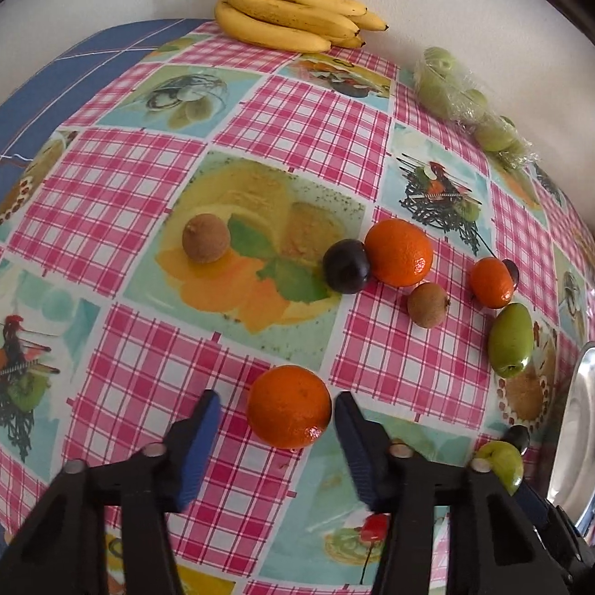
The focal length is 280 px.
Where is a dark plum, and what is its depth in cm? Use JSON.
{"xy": [346, 267], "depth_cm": 13.2}
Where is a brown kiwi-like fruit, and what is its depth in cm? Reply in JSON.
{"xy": [206, 238], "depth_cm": 12.8}
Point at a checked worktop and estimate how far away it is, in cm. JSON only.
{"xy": [160, 357], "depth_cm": 13.1}
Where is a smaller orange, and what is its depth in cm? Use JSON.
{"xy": [492, 282], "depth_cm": 13.9}
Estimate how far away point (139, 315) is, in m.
0.134
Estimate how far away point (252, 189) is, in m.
0.158
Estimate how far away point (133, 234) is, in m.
0.143
